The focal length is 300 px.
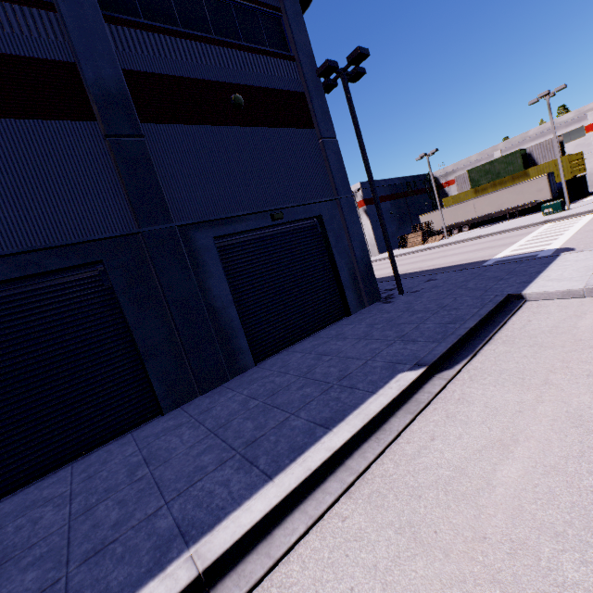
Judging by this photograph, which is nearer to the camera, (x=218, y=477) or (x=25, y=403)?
(x=218, y=477)

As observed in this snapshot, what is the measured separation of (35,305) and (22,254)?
1203 mm

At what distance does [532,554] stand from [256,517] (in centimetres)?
285

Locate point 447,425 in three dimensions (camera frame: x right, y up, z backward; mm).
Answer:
(2379, -2030, -4656)

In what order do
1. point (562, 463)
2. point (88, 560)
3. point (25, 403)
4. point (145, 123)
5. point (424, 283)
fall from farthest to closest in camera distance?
point (424, 283), point (145, 123), point (25, 403), point (88, 560), point (562, 463)

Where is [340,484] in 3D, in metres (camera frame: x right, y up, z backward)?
(0.61, -2.58, -4.08)

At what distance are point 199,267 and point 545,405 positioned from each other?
852cm

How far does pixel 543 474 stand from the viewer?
3.40m

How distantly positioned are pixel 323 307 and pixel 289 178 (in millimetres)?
5275

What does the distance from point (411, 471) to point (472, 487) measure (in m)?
0.73

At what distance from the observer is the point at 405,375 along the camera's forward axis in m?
6.02

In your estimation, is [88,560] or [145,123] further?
[145,123]

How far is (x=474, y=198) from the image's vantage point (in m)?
38.6

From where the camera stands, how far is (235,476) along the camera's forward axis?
181 inches

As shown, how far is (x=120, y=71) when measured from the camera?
8.04 meters

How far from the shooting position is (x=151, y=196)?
8227 mm

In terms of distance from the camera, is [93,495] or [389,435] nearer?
[389,435]

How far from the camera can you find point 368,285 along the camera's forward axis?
13297 millimetres

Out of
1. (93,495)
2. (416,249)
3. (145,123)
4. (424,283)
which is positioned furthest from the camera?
(416,249)

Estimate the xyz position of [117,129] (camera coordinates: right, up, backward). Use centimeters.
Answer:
(-476, 444, -787)

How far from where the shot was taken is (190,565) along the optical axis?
10.8 feet

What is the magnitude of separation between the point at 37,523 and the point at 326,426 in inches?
201

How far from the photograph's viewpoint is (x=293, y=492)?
13.0 feet
